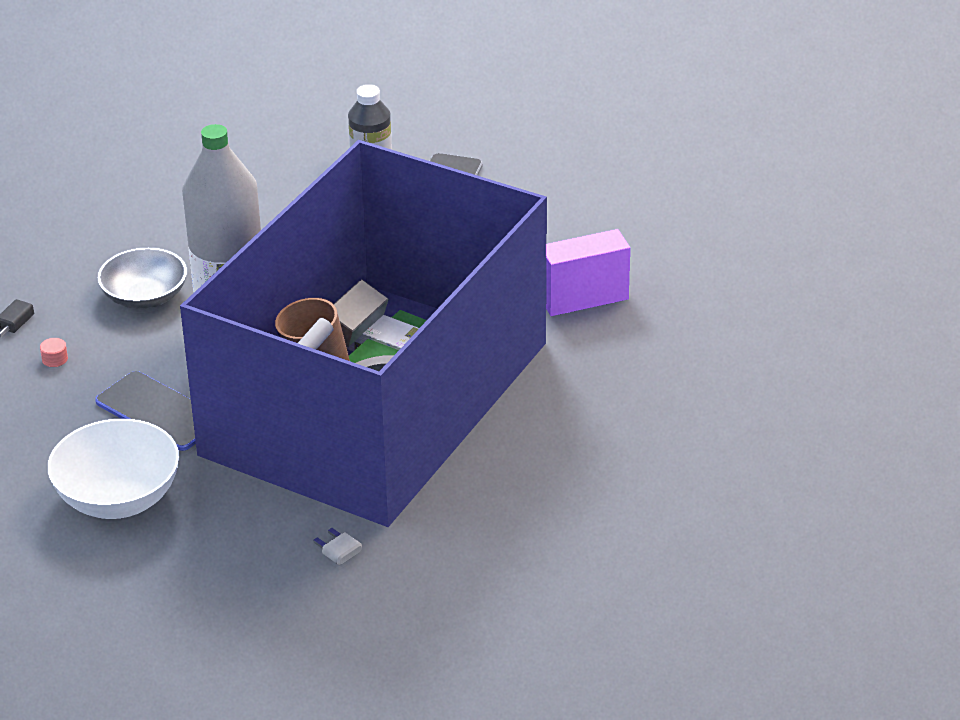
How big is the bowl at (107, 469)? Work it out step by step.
Actual size ≈ 14.4 cm
Endpoints: (48, 469), (176, 469)
Size in the image = 176 - 48 = 128 px
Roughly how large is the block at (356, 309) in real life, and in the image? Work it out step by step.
Actual size ≈ 4.9 cm
Endpoints: (343, 296), (370, 325)
Size in the image = √((370 - 343)² + (325 - 296)²) = 40 px
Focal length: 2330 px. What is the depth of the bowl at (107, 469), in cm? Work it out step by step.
Depth = focal length · actual size / size in the image = 2330 · 14.4 / 128 = 262.1 cm
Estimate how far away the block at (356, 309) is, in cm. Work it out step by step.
Depth = focal length · actual size / size in the image = 2330 · 4.9 / 40 = 285.4 cm
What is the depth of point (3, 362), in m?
2.868
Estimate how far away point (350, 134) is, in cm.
315.1
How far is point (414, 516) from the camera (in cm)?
264.0
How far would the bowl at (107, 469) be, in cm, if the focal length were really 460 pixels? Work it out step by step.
Depth = focal length · actual size / size in the image = 460 · 14.4 / 128 = 51.8 cm
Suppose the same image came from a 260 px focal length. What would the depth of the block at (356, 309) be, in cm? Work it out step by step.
Depth = focal length · actual size / size in the image = 260 · 4.9 / 40 = 31.9 cm
